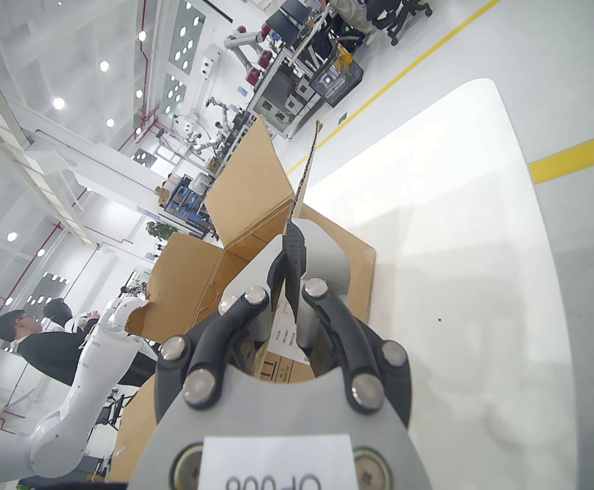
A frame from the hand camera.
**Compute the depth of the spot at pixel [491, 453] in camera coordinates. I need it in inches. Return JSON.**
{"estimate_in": 5.6}

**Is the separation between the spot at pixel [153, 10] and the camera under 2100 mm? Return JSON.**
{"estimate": false}

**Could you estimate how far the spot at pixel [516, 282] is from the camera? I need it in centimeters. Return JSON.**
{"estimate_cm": 18.2}

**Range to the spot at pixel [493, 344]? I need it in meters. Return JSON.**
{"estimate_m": 0.176}

